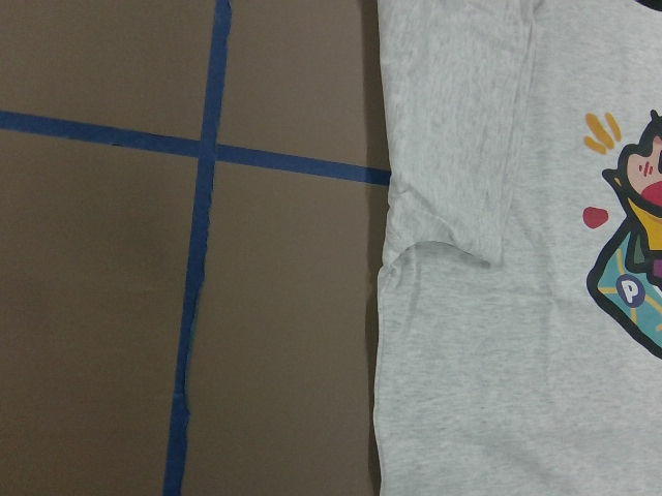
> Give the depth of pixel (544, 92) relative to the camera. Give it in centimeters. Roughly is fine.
It's roughly 34cm from the lens.
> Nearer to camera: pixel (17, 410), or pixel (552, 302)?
Going with pixel (17, 410).
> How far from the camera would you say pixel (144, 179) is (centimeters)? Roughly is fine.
Close to 26cm.
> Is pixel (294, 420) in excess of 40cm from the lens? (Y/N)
N
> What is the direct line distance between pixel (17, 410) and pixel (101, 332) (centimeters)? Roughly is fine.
That's roughly 5cm.
